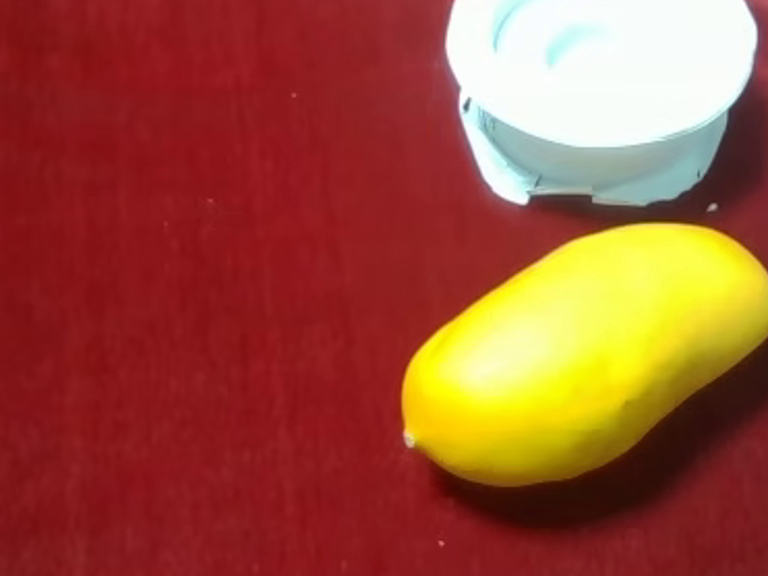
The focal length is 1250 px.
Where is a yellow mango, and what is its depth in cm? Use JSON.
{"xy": [537, 388], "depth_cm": 34.0}
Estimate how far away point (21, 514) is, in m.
0.373
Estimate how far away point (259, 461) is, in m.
0.383
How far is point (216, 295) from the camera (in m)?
0.414
